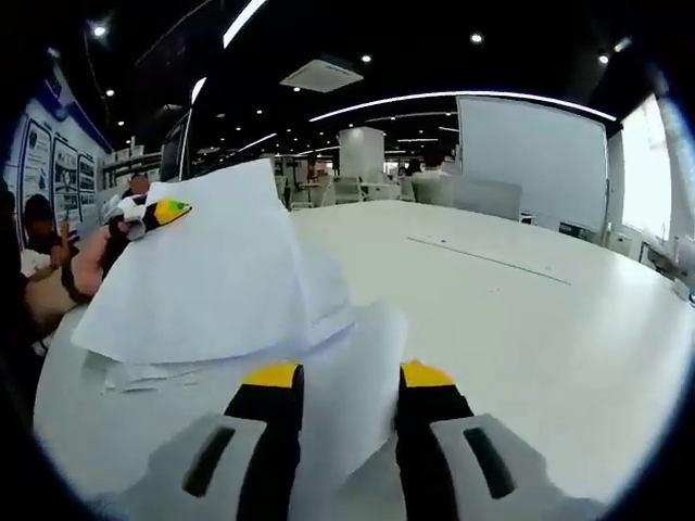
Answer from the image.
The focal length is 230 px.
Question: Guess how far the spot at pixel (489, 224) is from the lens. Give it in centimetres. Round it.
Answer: 59 cm

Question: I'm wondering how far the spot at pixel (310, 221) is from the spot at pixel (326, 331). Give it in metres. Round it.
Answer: 0.45 m

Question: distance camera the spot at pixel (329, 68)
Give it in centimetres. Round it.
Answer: 225 cm

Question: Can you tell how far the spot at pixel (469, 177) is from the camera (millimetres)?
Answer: 914 mm

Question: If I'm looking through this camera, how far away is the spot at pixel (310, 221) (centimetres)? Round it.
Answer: 57 cm

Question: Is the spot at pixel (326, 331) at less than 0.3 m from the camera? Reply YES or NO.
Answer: YES

